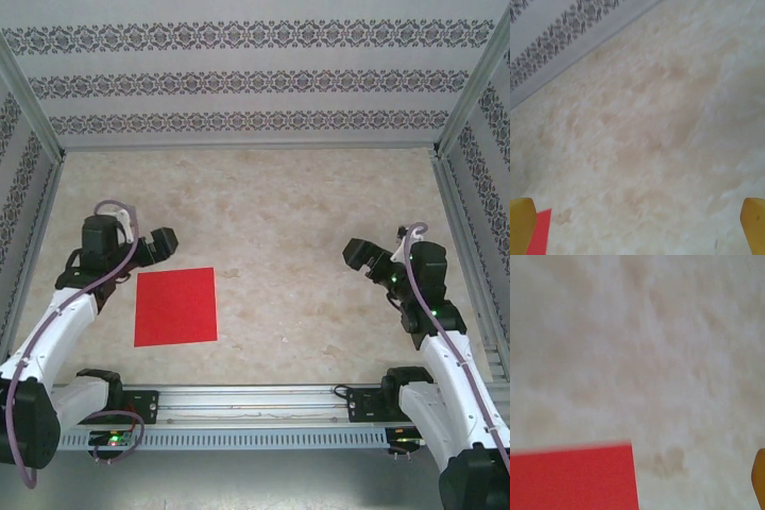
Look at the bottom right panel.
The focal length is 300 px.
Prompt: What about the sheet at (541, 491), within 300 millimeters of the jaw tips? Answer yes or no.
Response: yes

